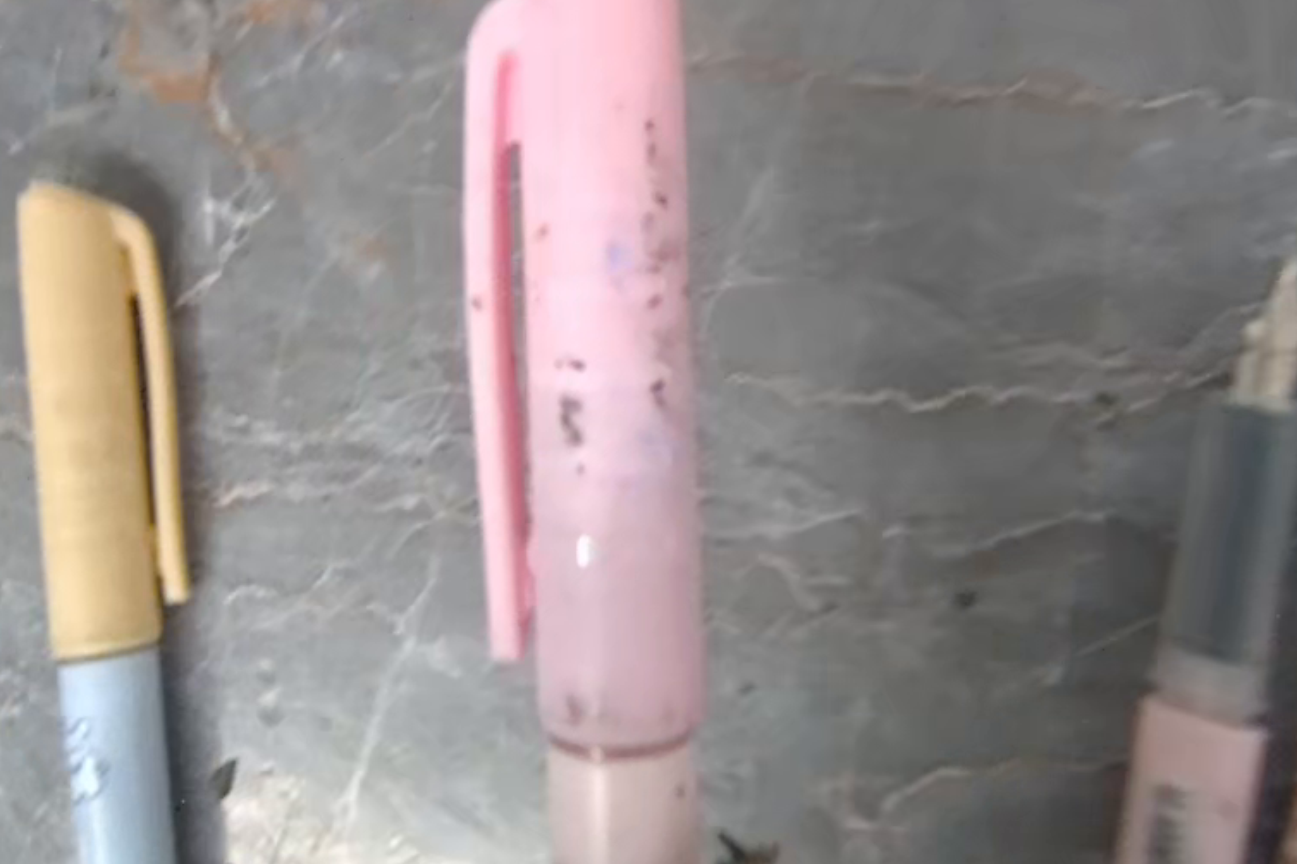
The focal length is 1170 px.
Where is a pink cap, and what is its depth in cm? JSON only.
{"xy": [573, 59], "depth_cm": 8.4}
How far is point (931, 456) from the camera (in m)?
0.139
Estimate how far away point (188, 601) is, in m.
0.156
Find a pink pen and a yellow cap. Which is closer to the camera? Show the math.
Pink pen: pixel (1192, 734), depth ≈ 12.3 cm
Yellow cap: pixel (104, 410), depth ≈ 15.0 cm
Comparison: 12.3 < 15.0
Closer: pink pen
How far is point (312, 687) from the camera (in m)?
0.151
